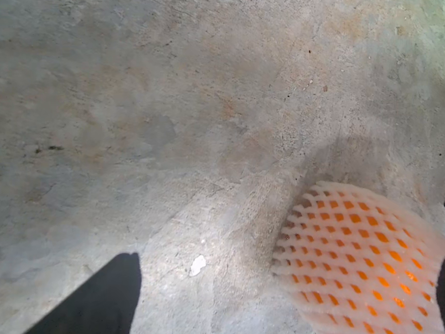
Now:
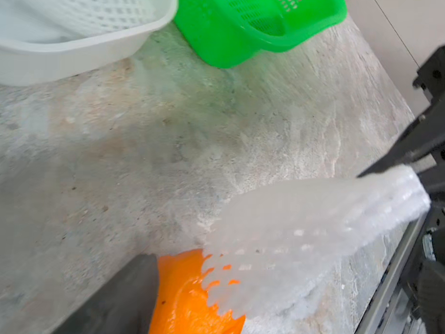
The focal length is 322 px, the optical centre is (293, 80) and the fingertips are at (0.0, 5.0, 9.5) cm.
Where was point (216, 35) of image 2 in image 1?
out of view
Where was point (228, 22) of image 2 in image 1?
out of view
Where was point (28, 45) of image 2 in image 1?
out of view
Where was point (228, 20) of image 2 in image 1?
out of view
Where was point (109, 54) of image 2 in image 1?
out of view
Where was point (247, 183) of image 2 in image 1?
[438, 143]
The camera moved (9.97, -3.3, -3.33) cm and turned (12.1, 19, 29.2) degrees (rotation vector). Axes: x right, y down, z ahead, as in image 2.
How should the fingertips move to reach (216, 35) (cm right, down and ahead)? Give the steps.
Match in image 1: out of view, so can't triangulate
Estimated depth ≈ 32.2 cm
Right of the camera ≈ -7.7 cm
Down from the camera ≈ -4.2 cm
From the fingertips = (right, down, depth) − fingertips = (-7.7, -4.2, 32.2) − (0.0, 5.0, 9.5) = (-7.7, -9.2, 22.7) cm
Between the fingers? no
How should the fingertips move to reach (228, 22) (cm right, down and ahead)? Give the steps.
Match in image 1: out of view, so can't triangulate
Estimated depth ≈ 28.9 cm
Right of the camera ≈ -5.8 cm
Down from the camera ≈ -4.9 cm
From the fingertips = (right, down, depth) − fingertips = (-5.8, -4.9, 28.9) − (0.0, 5.0, 9.5) = (-5.8, -9.9, 19.4) cm
Between the fingers? no
